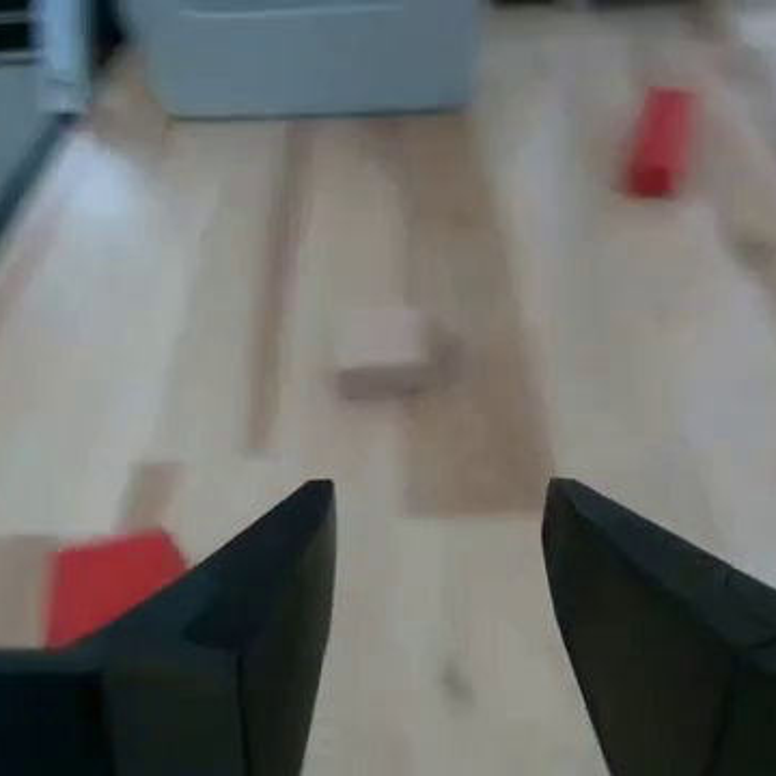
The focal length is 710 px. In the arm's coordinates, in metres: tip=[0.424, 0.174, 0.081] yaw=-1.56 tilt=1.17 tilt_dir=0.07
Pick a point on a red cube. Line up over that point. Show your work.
Red cube: at (113, 587)
Where the gripper would land: (474, 728)
Error right in the picture ≈ -0.085 m
Error up in the picture ≈ 0.024 m
Picture right, in the arm's axes = (cos(yaw), sin(yaw)) = (cos(-1.56), sin(-1.56)) = (0.011, -1.000)
Picture up, in the arm's axes = (-sin(yaw), cos(yaw)) = (1.000, 0.011)
Move = error right × picture right + error up × picture up = -0.085 × (0.011, -1.000) + 0.024 × (1.000, 0.011) = (0.023, 0.085) m
New position = tip + move = (0.424, 0.174) + (0.023, 0.085) = (0.447, 0.259) m
Length of the move = √(0.023² + 0.085²) = 0.088 m
Lined up to begin with (within 0.02 m)? 0.088 ≥ 0.02, so no
